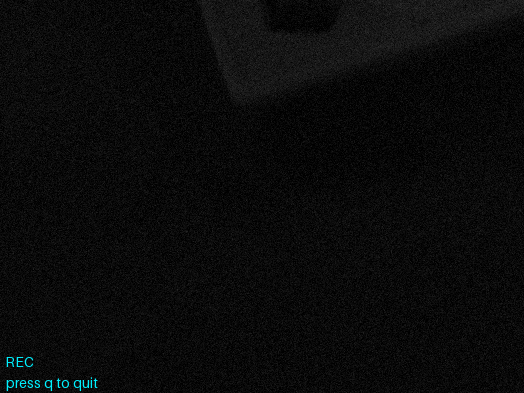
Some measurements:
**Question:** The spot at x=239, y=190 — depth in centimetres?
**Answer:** 25.4cm.

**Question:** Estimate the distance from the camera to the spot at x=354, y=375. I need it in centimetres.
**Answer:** 22.7cm.

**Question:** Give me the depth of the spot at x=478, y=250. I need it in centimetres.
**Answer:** 23.5cm.

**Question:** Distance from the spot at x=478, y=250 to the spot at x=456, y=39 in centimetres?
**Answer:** 5.8cm.

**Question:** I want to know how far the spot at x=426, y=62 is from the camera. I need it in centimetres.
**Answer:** 25.9cm.

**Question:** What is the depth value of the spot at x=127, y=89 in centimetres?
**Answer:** 27.4cm.

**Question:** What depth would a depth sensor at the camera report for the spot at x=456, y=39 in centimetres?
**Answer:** 25.1cm.

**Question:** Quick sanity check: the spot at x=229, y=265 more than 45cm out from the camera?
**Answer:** No.

